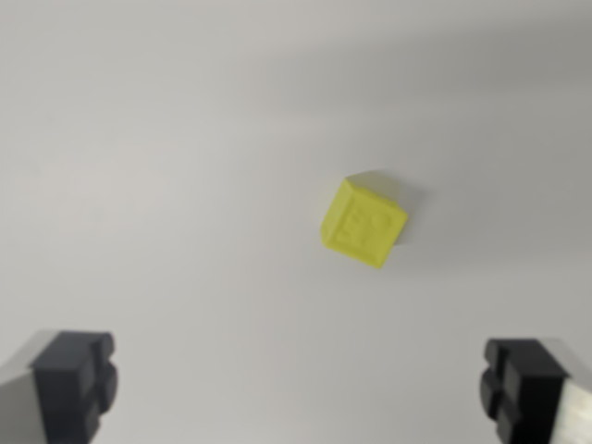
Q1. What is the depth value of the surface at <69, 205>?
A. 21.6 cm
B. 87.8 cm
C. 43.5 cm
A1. C.

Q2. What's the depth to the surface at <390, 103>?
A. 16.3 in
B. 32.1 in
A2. A.

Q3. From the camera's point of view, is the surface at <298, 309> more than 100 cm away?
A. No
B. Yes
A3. A.

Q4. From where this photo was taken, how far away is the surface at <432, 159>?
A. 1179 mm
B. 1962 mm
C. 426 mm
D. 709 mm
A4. C.

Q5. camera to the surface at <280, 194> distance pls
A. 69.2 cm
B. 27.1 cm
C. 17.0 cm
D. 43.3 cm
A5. D.

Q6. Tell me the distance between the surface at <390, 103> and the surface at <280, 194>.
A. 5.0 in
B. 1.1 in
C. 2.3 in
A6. A.

